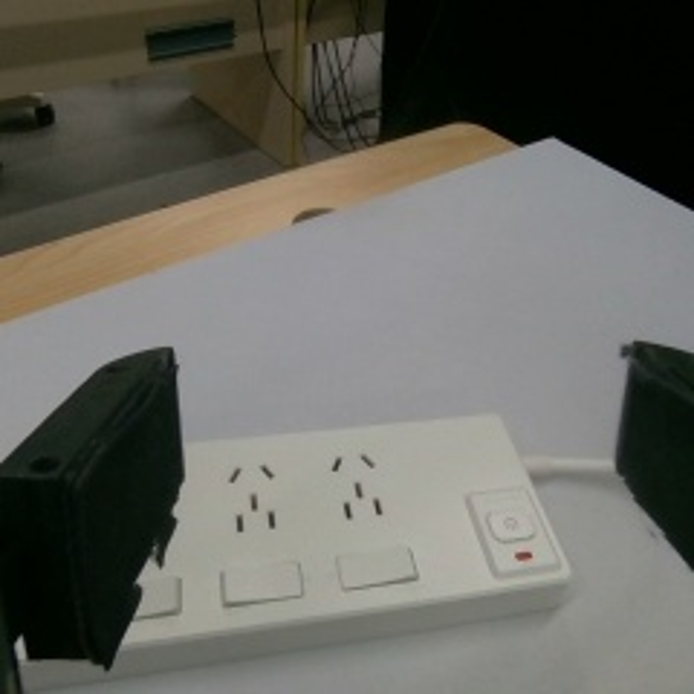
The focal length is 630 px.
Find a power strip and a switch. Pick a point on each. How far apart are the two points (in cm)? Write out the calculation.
Power strip: at (362, 533), depth ~ 25.1 cm
Switch: at (270, 582), depth ~ 23.2 cm
Difference in the image plane ~ 3.7 cm
Depth difference = 25.1 - 23.2 = 1.9 cm
Straight-line distance = sqrt(difference in the image plane**2 + depth difference**2) = sqrt(3.7**2 + 1.9**2) = 4.2 cm
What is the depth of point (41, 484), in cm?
6.3
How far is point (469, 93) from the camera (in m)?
1.25
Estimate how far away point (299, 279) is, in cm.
40.6
